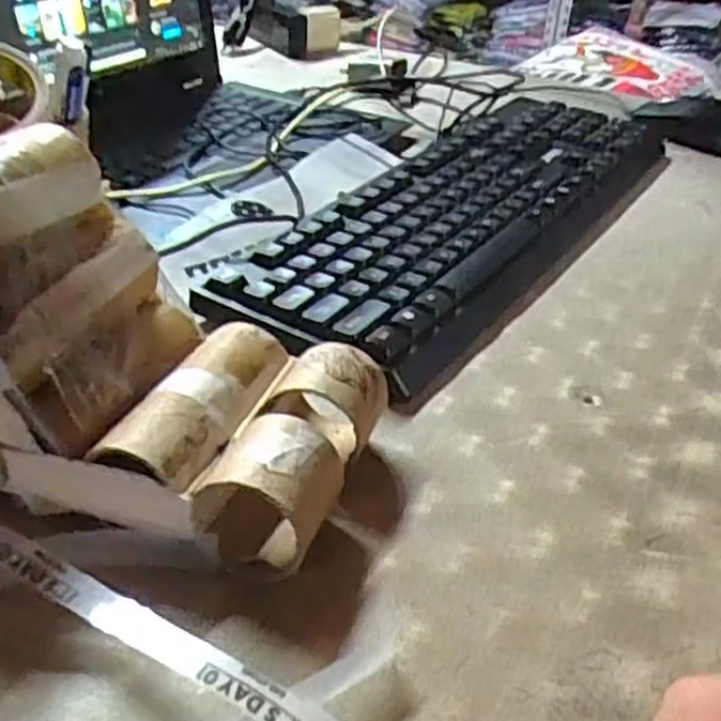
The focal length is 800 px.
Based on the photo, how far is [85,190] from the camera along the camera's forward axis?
1.063ft

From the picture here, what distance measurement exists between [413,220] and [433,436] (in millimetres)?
188

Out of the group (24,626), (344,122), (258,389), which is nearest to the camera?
(24,626)

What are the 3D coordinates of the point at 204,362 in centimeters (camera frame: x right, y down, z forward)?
(-6.4, 0.1, 32.7)

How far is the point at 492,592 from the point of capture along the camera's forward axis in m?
0.288

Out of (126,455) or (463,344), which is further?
(463,344)

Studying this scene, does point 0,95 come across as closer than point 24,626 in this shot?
No

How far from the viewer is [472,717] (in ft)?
0.796

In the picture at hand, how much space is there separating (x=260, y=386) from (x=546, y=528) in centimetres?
12.8

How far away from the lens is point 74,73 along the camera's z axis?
39.6cm

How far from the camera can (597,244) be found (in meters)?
0.542

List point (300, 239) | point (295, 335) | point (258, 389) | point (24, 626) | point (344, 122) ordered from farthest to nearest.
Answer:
point (344, 122), point (300, 239), point (295, 335), point (258, 389), point (24, 626)

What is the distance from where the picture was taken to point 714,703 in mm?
181

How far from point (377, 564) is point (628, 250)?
1.116 feet

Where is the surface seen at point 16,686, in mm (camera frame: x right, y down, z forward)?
(-105, 99, 239)

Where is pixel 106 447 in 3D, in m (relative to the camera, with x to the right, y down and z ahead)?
(-0.088, 0.030, 0.274)

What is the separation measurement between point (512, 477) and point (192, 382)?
0.141 m

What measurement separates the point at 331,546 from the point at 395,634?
4.5 cm

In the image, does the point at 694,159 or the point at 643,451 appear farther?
the point at 694,159

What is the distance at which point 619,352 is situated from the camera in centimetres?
43.7

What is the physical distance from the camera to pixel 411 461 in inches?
13.74

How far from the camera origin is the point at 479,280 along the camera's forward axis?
0.457 m

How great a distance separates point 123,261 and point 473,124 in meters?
0.413
